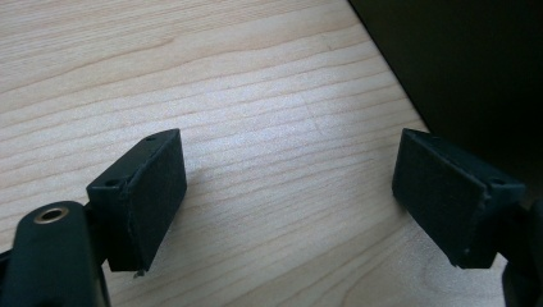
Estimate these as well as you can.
The range from the camera to point <201, 246> is 93 mm.
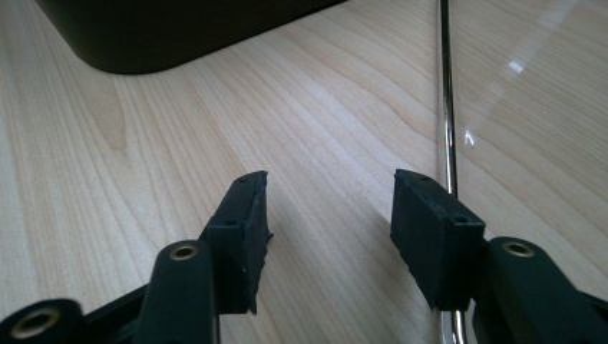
The range from the camera to point <379, 40> is 164 mm.
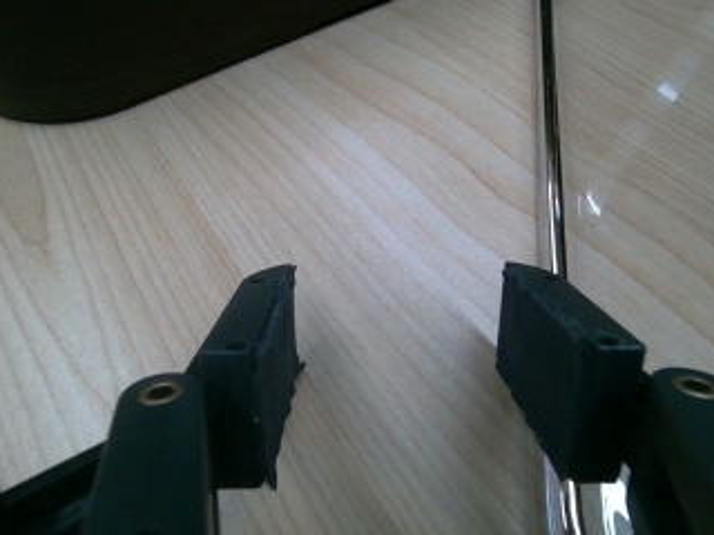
The range from the camera to point <150, 250> is 125 mm.
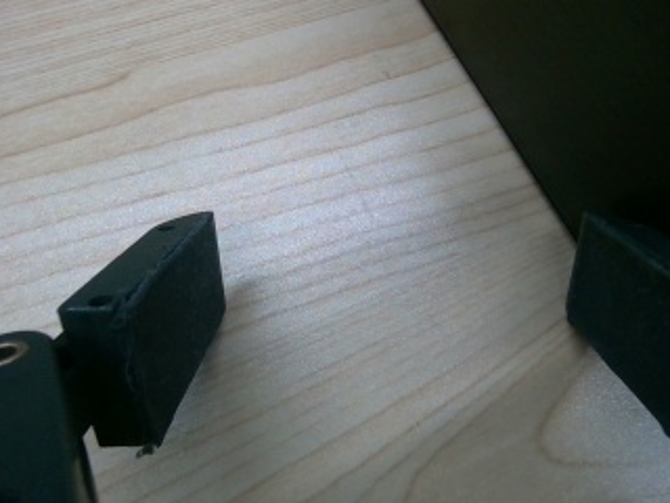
The range from the camera to point <78, 363> is 65 mm.
